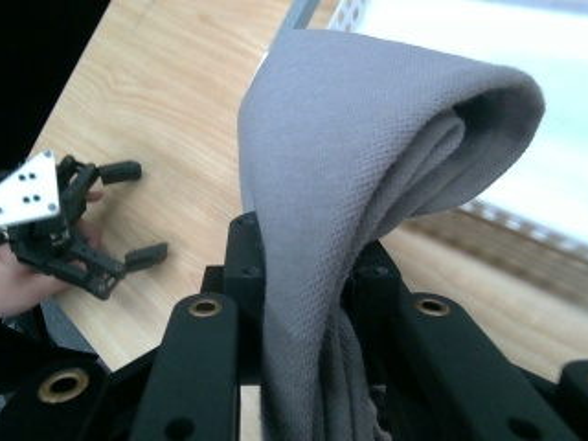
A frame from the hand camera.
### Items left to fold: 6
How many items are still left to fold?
6 items

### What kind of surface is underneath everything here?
A light wood-grain tabletop

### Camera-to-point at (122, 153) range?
Estimated at 426 millimetres.

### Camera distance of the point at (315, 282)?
72 millimetres from the camera.

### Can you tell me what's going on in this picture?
A black gripper is holding a folded grey cloth above a wooden surface, with another gripper near a person's hand on the left and a white container at the upper right.

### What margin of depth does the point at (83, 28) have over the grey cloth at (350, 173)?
Estimated 513 millimetres.

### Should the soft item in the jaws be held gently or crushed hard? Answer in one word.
Gently

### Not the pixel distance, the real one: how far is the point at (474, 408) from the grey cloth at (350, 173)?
About 40 millimetres apart.

